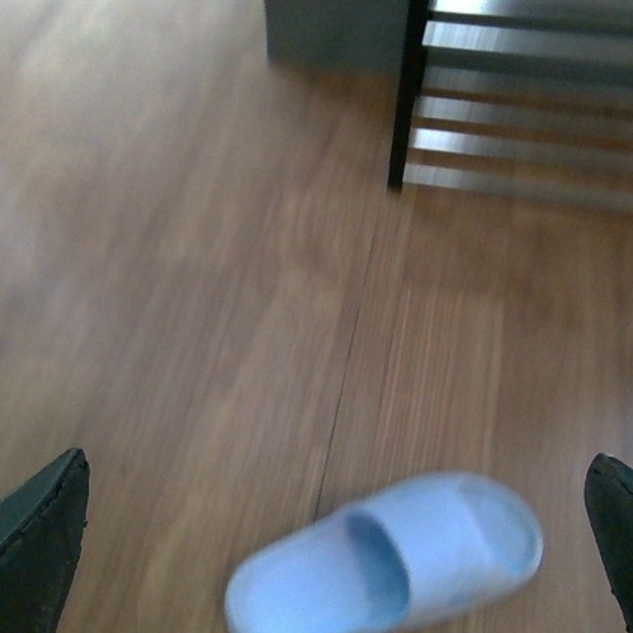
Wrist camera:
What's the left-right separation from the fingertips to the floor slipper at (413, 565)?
right 3.0 in
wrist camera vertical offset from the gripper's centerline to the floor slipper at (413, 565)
down 10.7 in
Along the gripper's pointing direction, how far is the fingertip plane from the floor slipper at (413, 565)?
7.9 in
